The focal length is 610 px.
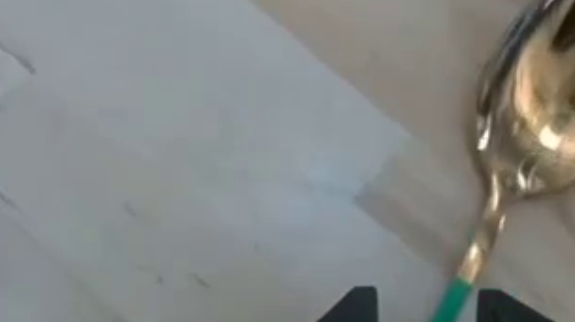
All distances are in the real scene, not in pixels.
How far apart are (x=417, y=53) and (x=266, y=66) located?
3.7cm

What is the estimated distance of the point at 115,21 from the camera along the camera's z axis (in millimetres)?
157

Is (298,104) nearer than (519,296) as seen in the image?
No

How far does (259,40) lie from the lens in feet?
0.504

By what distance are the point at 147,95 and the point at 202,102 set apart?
13 millimetres

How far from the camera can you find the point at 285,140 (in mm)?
145

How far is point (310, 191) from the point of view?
0.463 feet

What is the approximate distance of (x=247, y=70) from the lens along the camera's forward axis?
0.496 feet

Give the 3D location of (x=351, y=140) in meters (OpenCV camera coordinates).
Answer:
(0.015, -0.005, 0.144)

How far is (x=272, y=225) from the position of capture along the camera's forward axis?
0.456 ft

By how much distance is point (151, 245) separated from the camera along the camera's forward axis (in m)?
0.139

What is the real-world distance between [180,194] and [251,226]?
0.018 m

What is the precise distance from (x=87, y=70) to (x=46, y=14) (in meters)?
0.018

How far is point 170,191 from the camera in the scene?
0.143m

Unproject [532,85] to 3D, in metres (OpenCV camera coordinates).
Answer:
(0.053, -0.016, 0.127)

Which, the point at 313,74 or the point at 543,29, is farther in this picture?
the point at 313,74

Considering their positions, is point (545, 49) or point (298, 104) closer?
point (545, 49)
